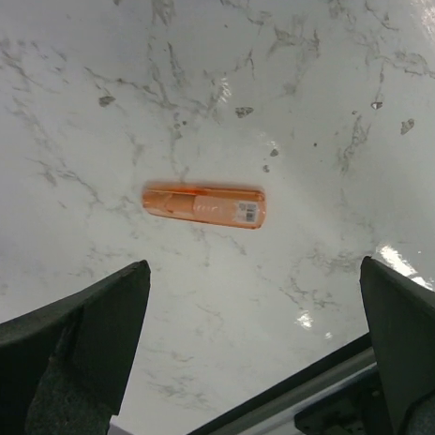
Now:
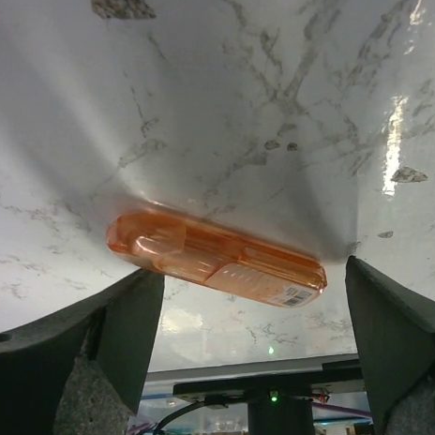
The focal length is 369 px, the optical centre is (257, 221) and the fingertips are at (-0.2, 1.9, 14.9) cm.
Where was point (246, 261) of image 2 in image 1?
[206, 193]
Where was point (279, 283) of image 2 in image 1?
[230, 201]
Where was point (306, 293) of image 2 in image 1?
[252, 205]
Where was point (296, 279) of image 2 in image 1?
[241, 197]
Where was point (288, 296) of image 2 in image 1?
[243, 212]
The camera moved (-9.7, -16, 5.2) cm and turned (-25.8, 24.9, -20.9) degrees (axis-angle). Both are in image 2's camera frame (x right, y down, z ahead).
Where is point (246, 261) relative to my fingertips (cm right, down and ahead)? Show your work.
Same point in image 1: (206, 193)
Lens distortion: small
With the camera's turn undone = (206, 193) rotated by (25.8, -24.9, 20.9) degrees = (51, -78)
Parallax in y = -78 - 261 = -339 px
Pixels from centre = -78 - 221 = -299 px
Depth = (focal length · move down - pixels from centre · move ahead) / parallax = (369 · (-16) - (-299) · 5.2) / (-339) = (-5904 - (-1554.8)) / (-339) = -4349.2 / (-339) = 12.8 cm
Right of the camera = (x - centre x) · depth / focal length = (246 - 257) · 12.8 / 369 = -0.4 cm
Down from the camera = (y - centre y) · depth / focal length = (261 - 221) · 12.8 / 369 = 1.4 cm
From the fingertips = (right, down, depth) - fingertips = (-0.4, 1.4, 12.8) - (-0.2, 1.9, 14.9) = (-0.2, -0.5, -2.1) cm
Between the fingers? no
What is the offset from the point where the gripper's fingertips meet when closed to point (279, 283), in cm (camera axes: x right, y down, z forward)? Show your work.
Same point in image 1: (230, 201)
Lens distortion: small
With the camera's turn undone = (230, 201) rotated by (25.8, -24.9, 20.9) degrees = (83, -47)
Parallax in y = -47 - 283 = -330 px
Pixels from centre = -47 - 221 = -268 px
Depth = (focal length · move down - pixels from centre · move ahead) / parallax = (369 · (-16) - (-268) · 5.2) / (-330) = (-5904 - (-1393.6)) / (-330) = -4510.4 / (-330) = 13.7 cm
Right of the camera = (x - centre x) · depth / focal length = (279 - 257) · 13.7 / 369 = 0.8 cm
Down from the camera = (y - centre y) · depth / focal length = (283 - 221) · 13.7 / 369 = 2.3 cm
From the fingertips = (right, down, depth) - fingertips = (0.8, 2.3, 13.7) - (-0.2, 1.9, 14.9) = (1.0, 0.4, -1.2) cm
Between the fingers? yes
